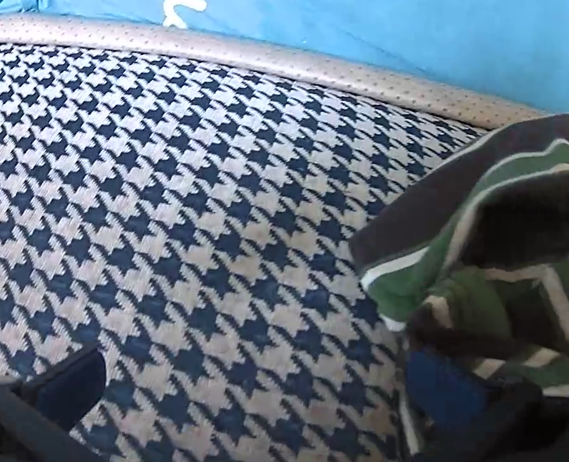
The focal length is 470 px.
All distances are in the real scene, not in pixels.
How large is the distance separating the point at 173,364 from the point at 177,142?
141mm

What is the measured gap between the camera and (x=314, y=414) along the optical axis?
0.186 m

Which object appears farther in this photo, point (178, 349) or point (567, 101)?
point (567, 101)

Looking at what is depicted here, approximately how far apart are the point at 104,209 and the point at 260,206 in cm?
8.5

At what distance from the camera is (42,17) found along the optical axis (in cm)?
33.9

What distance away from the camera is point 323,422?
0.607 feet

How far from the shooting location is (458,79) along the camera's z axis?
0.358 m

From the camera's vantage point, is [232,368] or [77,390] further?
[232,368]

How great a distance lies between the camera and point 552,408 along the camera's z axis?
81 mm

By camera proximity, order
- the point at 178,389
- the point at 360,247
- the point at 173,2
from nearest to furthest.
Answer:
the point at 178,389 < the point at 360,247 < the point at 173,2

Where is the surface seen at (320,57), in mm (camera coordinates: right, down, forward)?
(30, -137, 351)

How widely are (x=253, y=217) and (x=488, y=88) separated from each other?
0.250m

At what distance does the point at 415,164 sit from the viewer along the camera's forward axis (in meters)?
0.296

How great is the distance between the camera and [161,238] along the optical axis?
0.758 ft

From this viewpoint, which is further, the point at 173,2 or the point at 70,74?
the point at 173,2

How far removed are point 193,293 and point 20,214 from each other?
0.364ft

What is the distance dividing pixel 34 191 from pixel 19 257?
4.6 centimetres

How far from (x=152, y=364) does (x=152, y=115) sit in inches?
6.61

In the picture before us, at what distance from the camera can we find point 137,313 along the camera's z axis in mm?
203

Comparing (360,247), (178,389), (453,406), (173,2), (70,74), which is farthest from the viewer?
(173,2)

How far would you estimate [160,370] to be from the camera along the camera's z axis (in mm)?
190

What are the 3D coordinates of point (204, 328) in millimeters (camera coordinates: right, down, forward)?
(-36, 44, 205)

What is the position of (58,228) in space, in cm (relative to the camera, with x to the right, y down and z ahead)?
(-12.0, -0.2, 22.7)
